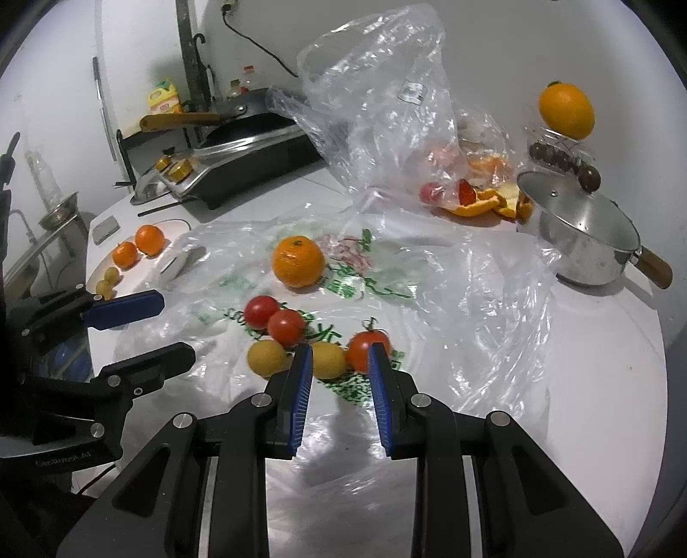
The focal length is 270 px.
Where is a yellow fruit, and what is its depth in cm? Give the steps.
Position in the image: (329, 359)
Endpoints: (329, 342), (331, 379)
Apparent span = √((331 - 329)² + (379 - 342)²) = 37 px
Physical span ≈ 2.3 cm
Distance from the camera = focal length × physical span / apparent span = 270 × 2.3 / 37 = 16.8 cm
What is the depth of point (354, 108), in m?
0.278
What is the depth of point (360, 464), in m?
0.120
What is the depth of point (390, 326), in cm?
19.0
